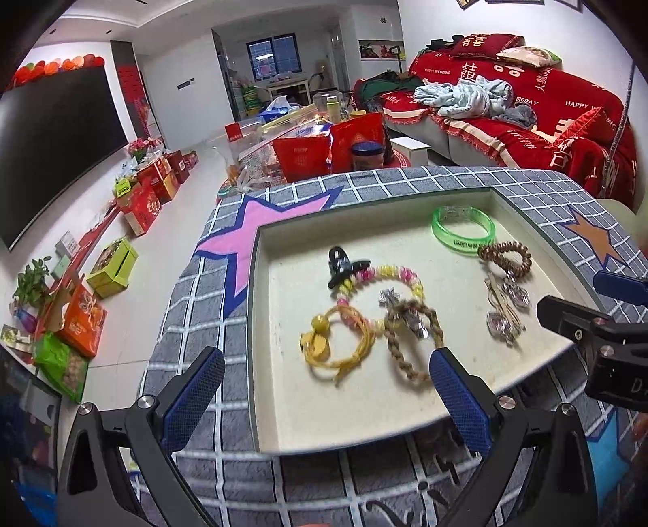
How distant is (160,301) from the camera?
1060 millimetres

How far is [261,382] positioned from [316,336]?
0.052 m

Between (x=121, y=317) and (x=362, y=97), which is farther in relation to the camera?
(x=362, y=97)

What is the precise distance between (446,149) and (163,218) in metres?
2.192

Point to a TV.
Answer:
(53, 142)

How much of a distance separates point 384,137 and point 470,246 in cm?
67.9

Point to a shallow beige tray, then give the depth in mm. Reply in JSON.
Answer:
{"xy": [284, 385], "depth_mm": 164}

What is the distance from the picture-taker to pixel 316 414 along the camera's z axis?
0.147 metres

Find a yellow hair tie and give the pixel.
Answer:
[336,345]

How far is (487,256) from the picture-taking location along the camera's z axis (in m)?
0.199

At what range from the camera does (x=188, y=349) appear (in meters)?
0.195

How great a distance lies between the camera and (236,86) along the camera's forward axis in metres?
3.878

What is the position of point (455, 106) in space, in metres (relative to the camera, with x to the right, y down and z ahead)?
(0.741, -0.986, 1.053)

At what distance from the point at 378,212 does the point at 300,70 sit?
19.820 ft

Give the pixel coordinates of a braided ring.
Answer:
(409, 345)

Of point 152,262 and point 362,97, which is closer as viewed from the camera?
point 152,262

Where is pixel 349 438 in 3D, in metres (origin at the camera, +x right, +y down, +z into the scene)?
(0.014, 0.100, 0.132)

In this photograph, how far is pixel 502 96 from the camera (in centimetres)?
99.5

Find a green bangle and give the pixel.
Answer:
[463,232]

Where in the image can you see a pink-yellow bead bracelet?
(381, 280)

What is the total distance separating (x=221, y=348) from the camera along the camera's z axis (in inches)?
7.60

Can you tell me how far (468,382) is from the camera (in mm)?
77
